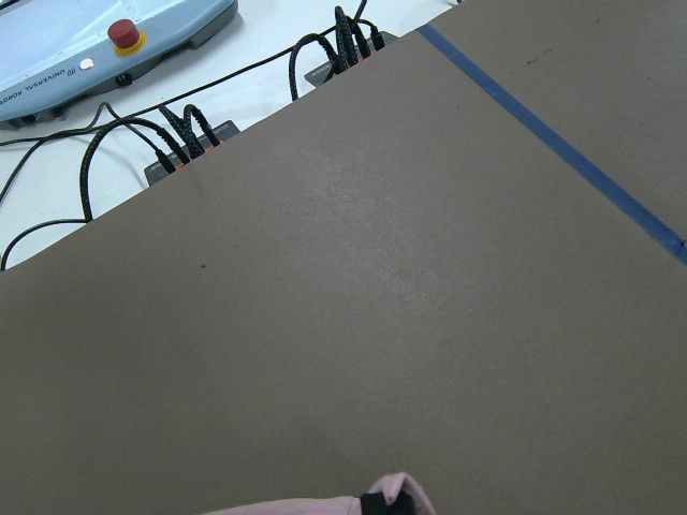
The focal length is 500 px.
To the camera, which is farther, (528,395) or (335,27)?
(335,27)

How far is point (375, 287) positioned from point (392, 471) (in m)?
0.09

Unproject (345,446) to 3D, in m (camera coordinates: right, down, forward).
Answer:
(0.000, 0.091, 0.238)

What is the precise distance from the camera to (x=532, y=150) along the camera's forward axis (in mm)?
299

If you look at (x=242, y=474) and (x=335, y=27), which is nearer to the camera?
(x=242, y=474)

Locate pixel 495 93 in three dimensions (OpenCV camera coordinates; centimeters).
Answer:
(9.8, -10.6, 32.3)

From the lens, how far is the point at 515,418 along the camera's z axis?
0.759 ft

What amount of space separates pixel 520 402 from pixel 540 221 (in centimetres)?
10.1

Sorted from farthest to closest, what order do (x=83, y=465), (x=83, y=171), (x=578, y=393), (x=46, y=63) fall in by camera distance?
(x=46, y=63)
(x=83, y=171)
(x=83, y=465)
(x=578, y=393)

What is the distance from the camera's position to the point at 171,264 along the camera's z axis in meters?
0.30

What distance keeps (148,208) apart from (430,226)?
0.602ft

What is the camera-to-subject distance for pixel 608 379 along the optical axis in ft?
0.76

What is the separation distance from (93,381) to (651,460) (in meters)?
0.28

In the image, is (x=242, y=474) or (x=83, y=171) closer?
(x=242, y=474)

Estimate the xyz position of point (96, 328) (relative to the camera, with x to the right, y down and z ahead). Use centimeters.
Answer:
(-14.5, 4.3, 29.0)

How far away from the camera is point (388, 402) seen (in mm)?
244

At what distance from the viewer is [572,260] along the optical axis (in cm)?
26.3

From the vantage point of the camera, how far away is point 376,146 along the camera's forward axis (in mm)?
320

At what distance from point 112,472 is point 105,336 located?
0.08 m

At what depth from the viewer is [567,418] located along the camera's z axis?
0.747 ft

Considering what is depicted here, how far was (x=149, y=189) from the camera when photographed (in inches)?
13.12

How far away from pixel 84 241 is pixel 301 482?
208mm

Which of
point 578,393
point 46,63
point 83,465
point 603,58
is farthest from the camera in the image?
point 46,63
